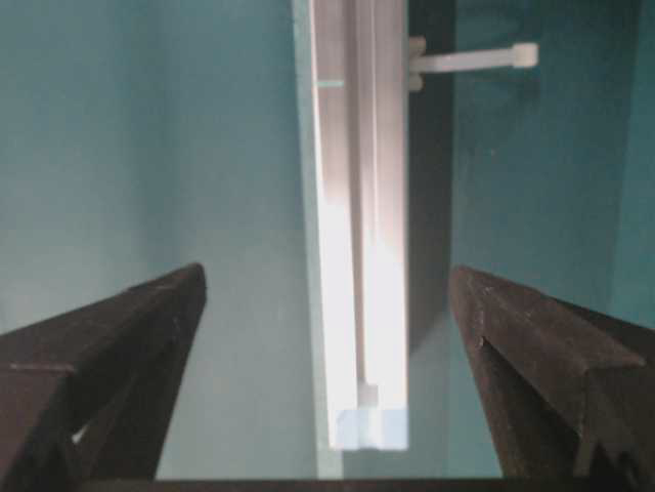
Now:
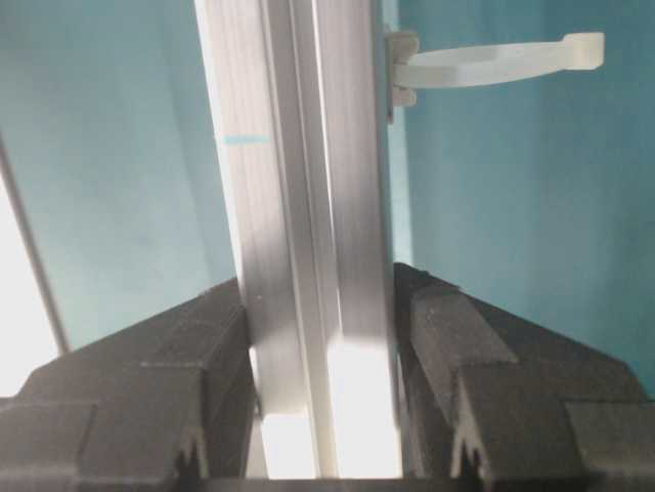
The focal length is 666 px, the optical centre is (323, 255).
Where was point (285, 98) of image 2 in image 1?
moved
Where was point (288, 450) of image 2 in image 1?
out of view
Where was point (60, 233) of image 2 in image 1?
out of view
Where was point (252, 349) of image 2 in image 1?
moved
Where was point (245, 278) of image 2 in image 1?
moved
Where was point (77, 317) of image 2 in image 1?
out of view
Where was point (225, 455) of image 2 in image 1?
on the gripper
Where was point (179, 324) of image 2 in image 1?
on the gripper
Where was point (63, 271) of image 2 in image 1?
out of view
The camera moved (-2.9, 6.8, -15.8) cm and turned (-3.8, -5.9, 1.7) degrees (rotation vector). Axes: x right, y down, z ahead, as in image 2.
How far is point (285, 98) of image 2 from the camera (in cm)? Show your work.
In image 1: it moved, so can't triangulate
Depth ≈ 11.7 cm
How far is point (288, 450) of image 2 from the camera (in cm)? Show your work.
In image 1: out of view, so can't triangulate
Depth ≈ 13.8 cm
